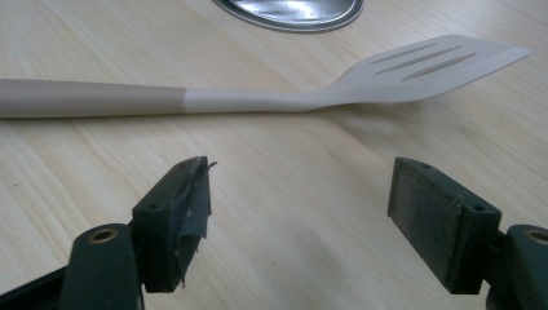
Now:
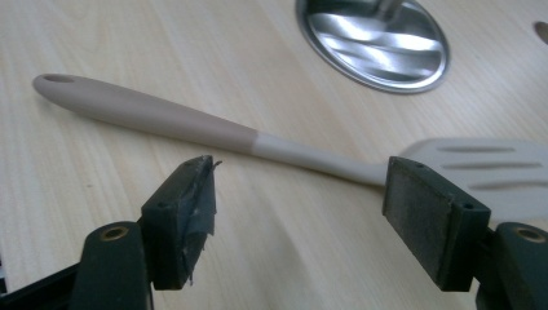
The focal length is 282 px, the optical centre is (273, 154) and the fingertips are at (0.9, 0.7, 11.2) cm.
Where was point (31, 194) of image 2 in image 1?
out of view
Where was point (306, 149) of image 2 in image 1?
[240, 94]
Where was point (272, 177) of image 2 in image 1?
[213, 129]
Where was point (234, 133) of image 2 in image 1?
[163, 97]
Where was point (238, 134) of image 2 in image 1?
[167, 97]
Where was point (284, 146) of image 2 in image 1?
[217, 96]
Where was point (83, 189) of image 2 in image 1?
[9, 189]
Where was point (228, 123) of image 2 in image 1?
[153, 88]
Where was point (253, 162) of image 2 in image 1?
[190, 120]
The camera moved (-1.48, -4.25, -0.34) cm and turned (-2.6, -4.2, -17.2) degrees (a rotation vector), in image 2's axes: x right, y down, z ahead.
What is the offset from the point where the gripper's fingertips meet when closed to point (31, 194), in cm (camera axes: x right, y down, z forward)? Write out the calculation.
Same point in image 1: out of view, so can't triangulate
Estimated depth ≈ 13.4 cm
Right of the camera = (x − centre x) × depth ÷ focal length = (31 − 273) × 13.4 ÷ 282 = -11.5 cm
Down from the camera = (y − centre y) × depth ÷ focal length = (194 − 154) × 13.4 ÷ 282 = 1.9 cm
Offset = (right, down, depth) − fingertips = (-11.5, 1.9, 13.4) − (0.9, 0.7, 11.2) = (-12.4, 1.2, 2.2) cm
Between the fingers? no
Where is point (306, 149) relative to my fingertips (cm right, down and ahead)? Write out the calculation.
Same point in image 1: (240, 94)
Lens distortion: small
Corrected for the turn = (240, 94) rotated by (2.6, 4.2, 17.2) degrees = (281, 77)
Disparity in y = 77 − 149 = -72 px
Pixels from centre = 77 − 154 = -77 px
Depth = (focal length × move down − pixels from centre × move ahead) ÷ disparity = (282 × (-4.25) − (-77) × (-0.34)) ÷ (-72) = (-1198.5 − 26.18) ÷ (-72) = -1224.68 ÷ (-72) = 17.0 cm
Right of the camera = (x − centre x) × depth ÷ focal length = (306 − 273) × 17.0 ÷ 282 = 2.0 cm
Down from the camera = (y − centre y) × depth ÷ focal length = (149 − 154) × 17.0 ÷ 282 = -0.3 cm
Offset = (right, down, depth) − fingertips = (2.0, -0.3, 17.0) − (0.9, 0.7, 11.2) = (1.1, -1.0, 5.8) cm
Between the fingers? no
